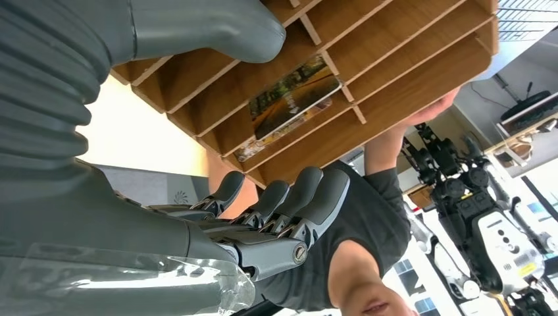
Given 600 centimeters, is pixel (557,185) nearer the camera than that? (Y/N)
Y.
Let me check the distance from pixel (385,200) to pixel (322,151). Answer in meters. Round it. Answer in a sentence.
The distance from pixel (385,200) to pixel (322,151) is 0.64 meters.
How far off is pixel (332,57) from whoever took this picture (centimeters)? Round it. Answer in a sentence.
The depth of pixel (332,57) is 18 centimeters.
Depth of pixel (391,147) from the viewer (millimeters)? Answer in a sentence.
The range from the camera to pixel (391,147) is 773 millimeters.
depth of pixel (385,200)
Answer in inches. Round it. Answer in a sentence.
From where the picture was taken, pixel (385,200) is about 31 inches away.
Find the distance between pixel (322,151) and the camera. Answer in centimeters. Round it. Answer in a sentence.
From where the picture was taken, pixel (322,151) is about 23 centimeters away.
